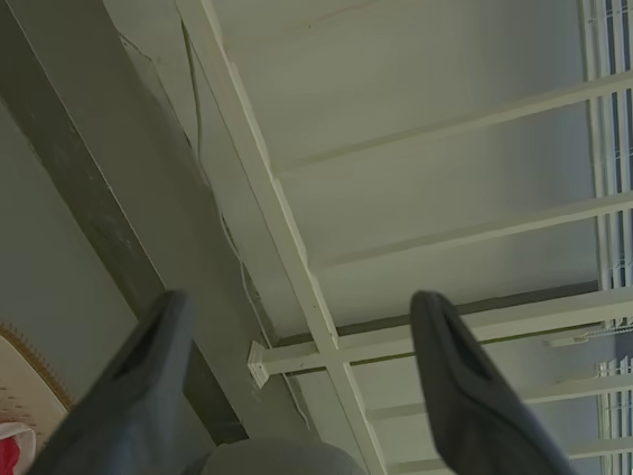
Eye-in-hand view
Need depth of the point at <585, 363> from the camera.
around 43.2 in

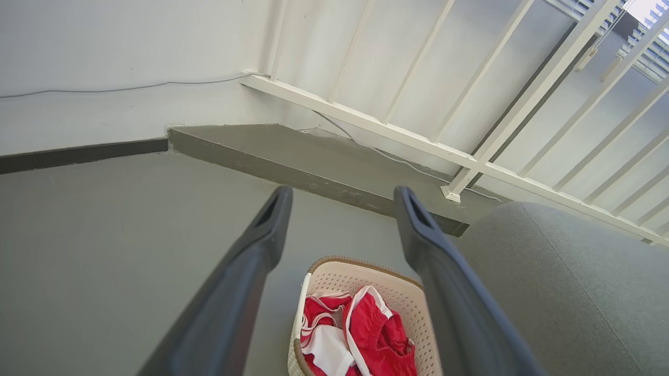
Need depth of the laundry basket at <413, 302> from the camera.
around 21.9 in

